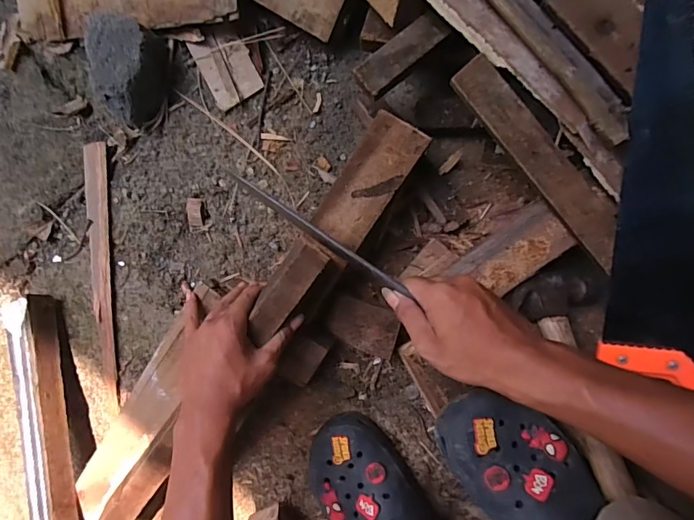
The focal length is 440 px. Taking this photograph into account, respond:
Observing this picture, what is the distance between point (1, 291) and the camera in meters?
0.596

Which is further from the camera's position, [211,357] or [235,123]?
[235,123]

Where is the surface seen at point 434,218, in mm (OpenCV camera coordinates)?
(100, -47, 531)

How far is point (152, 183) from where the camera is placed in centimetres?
56.5

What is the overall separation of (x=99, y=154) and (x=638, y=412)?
2.077 feet

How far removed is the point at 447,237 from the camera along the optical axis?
53.2 cm

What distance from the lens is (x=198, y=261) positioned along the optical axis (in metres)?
0.575

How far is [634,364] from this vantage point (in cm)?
44.4

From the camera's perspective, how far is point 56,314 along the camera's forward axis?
547 millimetres

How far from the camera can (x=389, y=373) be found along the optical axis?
1.815 ft

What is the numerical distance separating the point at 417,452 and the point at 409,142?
1.180ft

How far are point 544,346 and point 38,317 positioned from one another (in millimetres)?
572

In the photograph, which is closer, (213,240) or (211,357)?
(211,357)

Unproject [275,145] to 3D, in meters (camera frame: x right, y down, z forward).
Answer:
(-0.091, -0.142, 0.550)

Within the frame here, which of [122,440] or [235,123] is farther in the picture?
[235,123]

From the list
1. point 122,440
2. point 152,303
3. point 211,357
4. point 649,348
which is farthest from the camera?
point 152,303

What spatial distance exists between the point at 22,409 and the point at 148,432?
17.1 cm

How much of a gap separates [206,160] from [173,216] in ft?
0.280

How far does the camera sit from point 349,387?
0.546 m

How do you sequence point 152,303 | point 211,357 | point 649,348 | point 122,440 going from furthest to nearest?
point 152,303 → point 122,440 → point 649,348 → point 211,357

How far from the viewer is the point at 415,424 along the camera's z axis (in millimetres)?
543

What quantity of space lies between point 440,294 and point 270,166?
0.953 feet

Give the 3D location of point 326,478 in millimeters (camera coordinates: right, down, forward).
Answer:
(-25, 249, 492)
